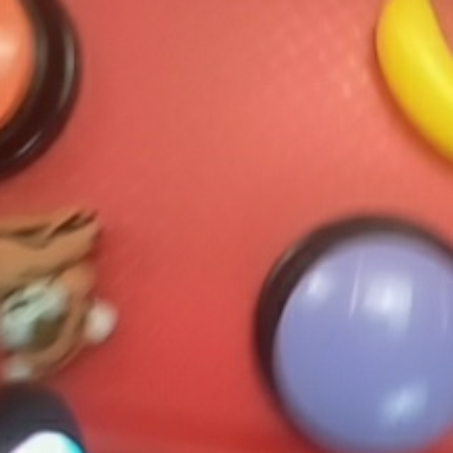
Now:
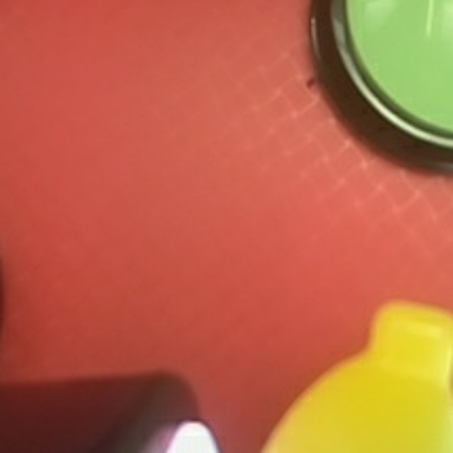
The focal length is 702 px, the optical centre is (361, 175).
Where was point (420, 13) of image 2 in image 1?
out of view
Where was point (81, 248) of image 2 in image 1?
[148, 33]
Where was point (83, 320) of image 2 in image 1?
[149, 88]
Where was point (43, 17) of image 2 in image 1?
out of view
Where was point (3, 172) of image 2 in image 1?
out of view
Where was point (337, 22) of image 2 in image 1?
out of view
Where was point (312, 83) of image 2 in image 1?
out of view
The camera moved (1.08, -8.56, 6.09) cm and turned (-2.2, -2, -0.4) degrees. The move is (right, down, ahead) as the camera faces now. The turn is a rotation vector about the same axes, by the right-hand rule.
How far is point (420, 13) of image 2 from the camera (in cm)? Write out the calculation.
Match in image 1: out of view, so can't triangulate
Depth ≈ 17.6 cm
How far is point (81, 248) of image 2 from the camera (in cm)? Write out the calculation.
Match in image 1: (148, 33)
Lens distortion: small
With the camera's turn undone = (148, 33) rotated by (2.2, 2, 0.4) degrees = (174, 5)
Shift in y = 5 − 248 = -243 px
Pixels from centre = 5 − 175 = -170 px
Depth = (focal length × move down − pixels from centre × move ahead) ÷ shift = (702 × (-8.56) − (-170) × 6.09) ÷ (-243) = (-6009.12 − (-1035.3)) ÷ (-243) = -4973.82 ÷ (-243) = 20.5 cm
